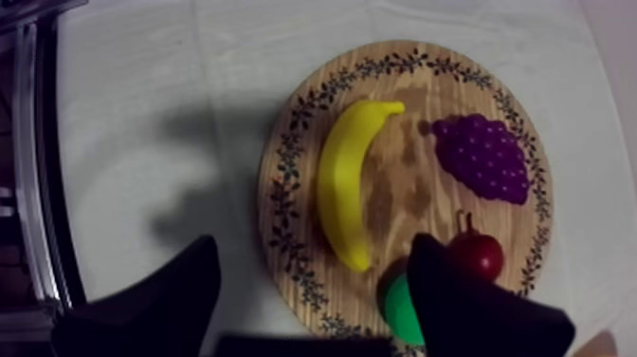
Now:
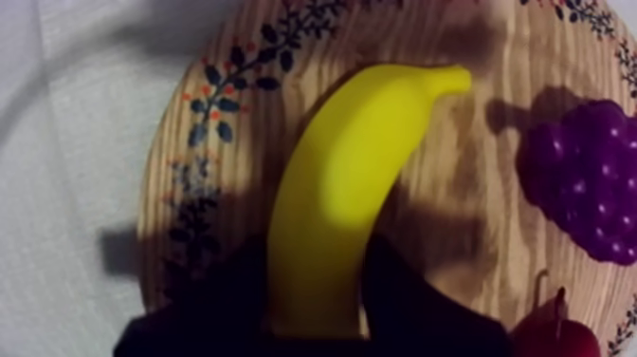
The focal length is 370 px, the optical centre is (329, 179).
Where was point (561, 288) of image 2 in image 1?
[469, 212]
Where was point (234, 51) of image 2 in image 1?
[310, 93]
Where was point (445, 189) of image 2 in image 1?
[399, 159]
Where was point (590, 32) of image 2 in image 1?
[475, 87]
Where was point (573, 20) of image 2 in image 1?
[464, 81]
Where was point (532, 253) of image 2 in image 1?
[451, 198]
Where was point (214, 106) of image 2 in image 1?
[301, 114]
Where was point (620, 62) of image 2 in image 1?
[496, 100]
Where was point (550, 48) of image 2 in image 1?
[451, 96]
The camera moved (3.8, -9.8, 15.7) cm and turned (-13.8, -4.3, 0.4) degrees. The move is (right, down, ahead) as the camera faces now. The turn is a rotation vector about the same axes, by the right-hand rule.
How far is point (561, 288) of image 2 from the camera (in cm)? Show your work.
Match in image 1: (469, 212)
Lens distortion: too large to triangulate
Depth ≈ 14.5 cm
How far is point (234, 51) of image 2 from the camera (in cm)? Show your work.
Match in image 1: (310, 93)
Lens distortion: too large to triangulate
Depth ≈ 11.8 cm
